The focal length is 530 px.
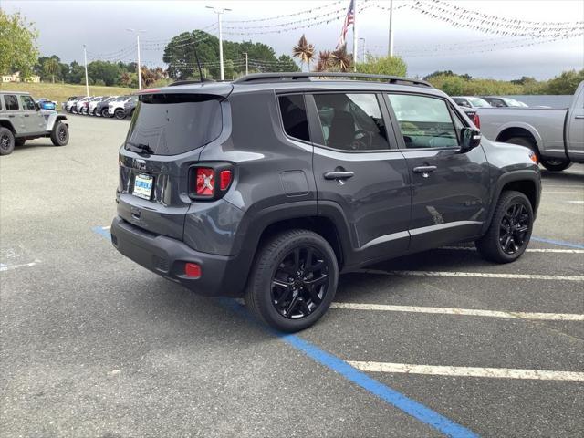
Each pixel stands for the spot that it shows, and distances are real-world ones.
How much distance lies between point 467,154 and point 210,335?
272 centimetres

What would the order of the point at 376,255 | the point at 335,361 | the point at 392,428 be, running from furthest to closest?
the point at 376,255
the point at 335,361
the point at 392,428

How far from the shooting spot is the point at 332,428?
2.64m

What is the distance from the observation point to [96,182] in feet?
33.8

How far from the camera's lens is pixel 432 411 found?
279 cm

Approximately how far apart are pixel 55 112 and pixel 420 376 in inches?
687

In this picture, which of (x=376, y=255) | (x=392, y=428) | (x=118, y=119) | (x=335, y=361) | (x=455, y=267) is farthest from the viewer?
(x=118, y=119)

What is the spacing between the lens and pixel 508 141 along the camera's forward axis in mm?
11086

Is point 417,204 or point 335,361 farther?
point 417,204

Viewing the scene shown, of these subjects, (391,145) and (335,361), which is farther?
(391,145)

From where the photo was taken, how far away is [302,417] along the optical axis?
2738 millimetres

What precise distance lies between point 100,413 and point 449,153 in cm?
334

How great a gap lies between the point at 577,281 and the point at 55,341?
442cm

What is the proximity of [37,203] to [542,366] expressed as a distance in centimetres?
764

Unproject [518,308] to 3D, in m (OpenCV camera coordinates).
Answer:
(1.80, 0.71, 4.16)

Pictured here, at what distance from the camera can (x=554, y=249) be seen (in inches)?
231

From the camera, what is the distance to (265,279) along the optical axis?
3.45 m

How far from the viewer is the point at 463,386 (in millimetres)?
3039

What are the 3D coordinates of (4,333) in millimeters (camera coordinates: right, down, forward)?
(-2035, 810, 3715)

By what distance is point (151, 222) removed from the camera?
358cm

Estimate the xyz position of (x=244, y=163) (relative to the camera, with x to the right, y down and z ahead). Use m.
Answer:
(-0.30, -0.35, 3.32)

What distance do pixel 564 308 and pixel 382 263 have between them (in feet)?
5.69
